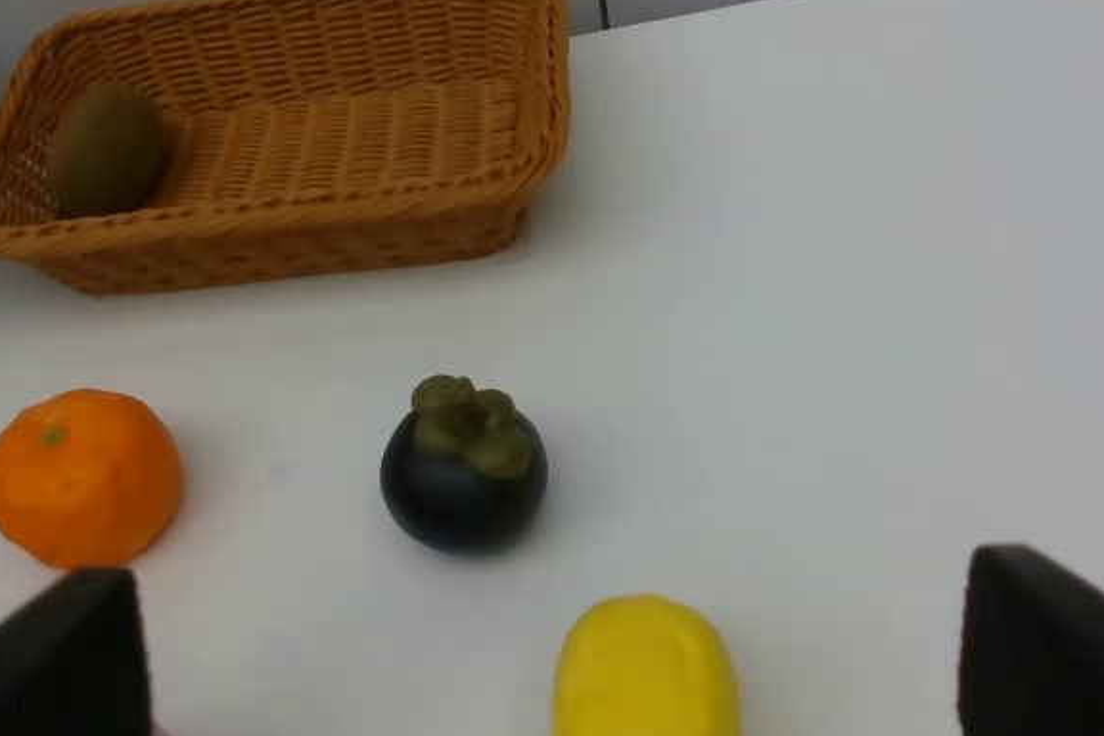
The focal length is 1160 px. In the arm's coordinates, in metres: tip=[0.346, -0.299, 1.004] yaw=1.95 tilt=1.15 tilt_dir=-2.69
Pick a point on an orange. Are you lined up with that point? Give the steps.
Orange: at (83, 476)
Where the gripper would land if lowered vertically: below the image
Gap right in the image ≈ -0.191 m
Gap up in the image ≈ 0.199 m
Image right, in the arm's axes = (cos(yaw), sin(yaw)) = (cos(1.95), sin(1.95)) = (-0.370, 0.929)
Image up, in the arm's axes = (-sin(yaw), cos(yaw)) = (-0.929, -0.370)
Move = gap right * image right + gap up * image up = -0.191 * (-0.370, 0.929) + 0.199 * (-0.929, -0.370) = (-0.114, -0.251) m
Goal = tip + move = (0.346, -0.299) + (-0.114, -0.251) = (0.232, -0.550) m
Distance to move = sqrt((-0.114)^2 + (-0.251)^2) = 0.276 m
Lined up (within 0.02 m)? 0.276 >= 0.02, so no
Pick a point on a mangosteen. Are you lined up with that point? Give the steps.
Mangosteen: at (462, 476)
Where the gripper would land if lowered vertically: below the image
Gap right in the image ≈ -0.046 m
Gap up in the image ≈ 0.179 m
Image right, in the arm's axes = (cos(yaw), sin(yaw)) = (cos(1.95), sin(1.95)) = (-0.370, 0.929)
Image up, in the arm's axes = (-sin(yaw), cos(yaw)) = (-0.929, -0.370)
Move = gap right * image right + gap up * image up = -0.046 * (-0.370, 0.929) + 0.179 * (-0.929, -0.370) = (-0.149, -0.109) m
Goal = tip + move = (0.346, -0.299) + (-0.149, -0.109) = (0.197, -0.408) m
Distance to move = sqrt((-0.149)^2 + (-0.109)^2) = 0.185 m
Lined up (within 0.02 m)? 0.185 >= 0.02, so no
